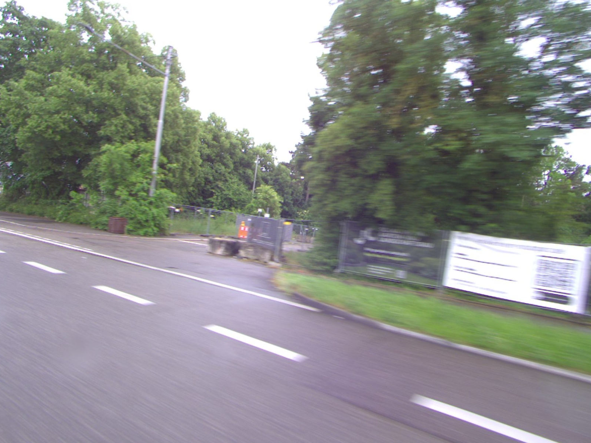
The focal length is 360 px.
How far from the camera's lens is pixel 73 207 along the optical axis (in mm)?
23137

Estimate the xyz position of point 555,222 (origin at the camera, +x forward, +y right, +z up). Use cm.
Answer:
(1206, 860, -4)

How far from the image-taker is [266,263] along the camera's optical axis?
16121 mm

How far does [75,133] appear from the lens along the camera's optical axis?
2270cm

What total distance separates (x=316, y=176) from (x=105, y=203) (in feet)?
46.7

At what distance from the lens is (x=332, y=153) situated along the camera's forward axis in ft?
35.9

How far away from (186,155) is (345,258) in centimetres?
2164

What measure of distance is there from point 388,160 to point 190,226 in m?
18.0

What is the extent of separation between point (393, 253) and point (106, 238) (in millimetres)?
13567

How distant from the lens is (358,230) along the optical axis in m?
13.0

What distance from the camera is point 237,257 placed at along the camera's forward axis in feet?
55.2

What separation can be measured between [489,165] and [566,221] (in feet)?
22.2

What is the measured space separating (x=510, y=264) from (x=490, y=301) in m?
1.17

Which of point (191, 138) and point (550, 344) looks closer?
point (550, 344)

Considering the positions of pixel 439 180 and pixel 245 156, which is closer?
pixel 439 180

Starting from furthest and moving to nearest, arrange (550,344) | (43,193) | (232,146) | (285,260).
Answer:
(232,146), (43,193), (285,260), (550,344)

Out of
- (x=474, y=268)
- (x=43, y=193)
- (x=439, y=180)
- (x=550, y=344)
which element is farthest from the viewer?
(x=43, y=193)

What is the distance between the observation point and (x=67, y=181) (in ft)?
83.7

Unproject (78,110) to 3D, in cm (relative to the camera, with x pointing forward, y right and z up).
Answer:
(2096, -1239, 611)

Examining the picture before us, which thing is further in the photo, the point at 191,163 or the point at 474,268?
the point at 191,163

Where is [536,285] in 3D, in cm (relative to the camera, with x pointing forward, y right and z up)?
(1025, 679, -176)

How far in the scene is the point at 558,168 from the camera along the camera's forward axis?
482 inches

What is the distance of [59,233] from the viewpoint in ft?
55.0
